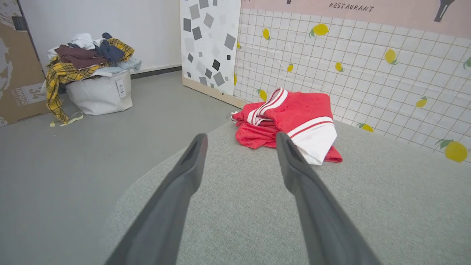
Relative to the pale fabric bin at x=94, y=93, is the camera's pointing error a leftward one? Answer in JSON. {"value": "no"}
For someone being photographed and looking back at this camera, is the small white tag at x=120, y=84 on their right or left? Answer in JSON. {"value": "right"}
Of two statements, 'the pale fabric bin at x=94, y=93 is left of the centre' and 'the pale fabric bin at x=94, y=93 is right of the centre', which is false, the first or the second? Answer in JSON. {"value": "the second"}
